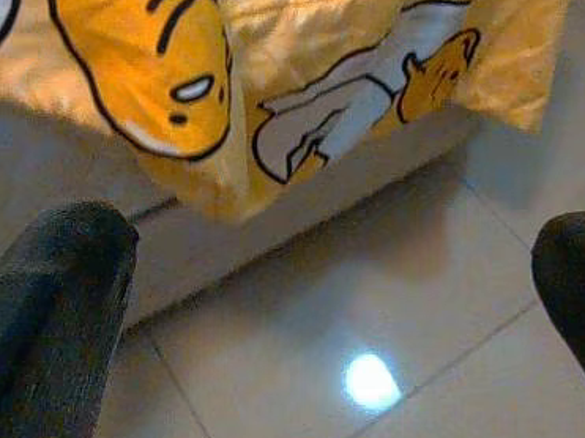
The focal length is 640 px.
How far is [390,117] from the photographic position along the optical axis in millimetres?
665

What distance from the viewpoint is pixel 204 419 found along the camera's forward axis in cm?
79.1

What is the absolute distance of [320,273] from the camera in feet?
2.945

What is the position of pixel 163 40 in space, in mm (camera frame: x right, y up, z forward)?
(-71, 98, 349)

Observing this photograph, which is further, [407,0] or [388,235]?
[388,235]

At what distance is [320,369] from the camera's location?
2.750 ft

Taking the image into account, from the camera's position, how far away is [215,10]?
14.88 inches

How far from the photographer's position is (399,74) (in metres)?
0.608

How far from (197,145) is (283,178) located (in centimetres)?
20.9

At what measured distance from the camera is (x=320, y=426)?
0.805m

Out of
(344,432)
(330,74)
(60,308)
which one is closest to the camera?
(60,308)

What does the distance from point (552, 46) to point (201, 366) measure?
0.560 m

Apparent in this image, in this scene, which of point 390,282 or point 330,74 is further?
point 390,282

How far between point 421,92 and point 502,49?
108mm

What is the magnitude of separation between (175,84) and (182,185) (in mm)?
101

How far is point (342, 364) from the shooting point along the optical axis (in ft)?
2.770

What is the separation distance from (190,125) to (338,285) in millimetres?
559

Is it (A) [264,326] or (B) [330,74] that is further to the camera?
(A) [264,326]

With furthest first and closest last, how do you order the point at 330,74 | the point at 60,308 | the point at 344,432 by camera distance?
the point at 344,432 → the point at 330,74 → the point at 60,308

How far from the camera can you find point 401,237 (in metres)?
0.935

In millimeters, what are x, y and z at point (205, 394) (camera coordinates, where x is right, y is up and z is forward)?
(-107, -217, 806)

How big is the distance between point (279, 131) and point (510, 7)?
30.9 cm

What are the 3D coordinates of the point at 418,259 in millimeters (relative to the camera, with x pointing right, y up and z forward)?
(179, -58, 922)
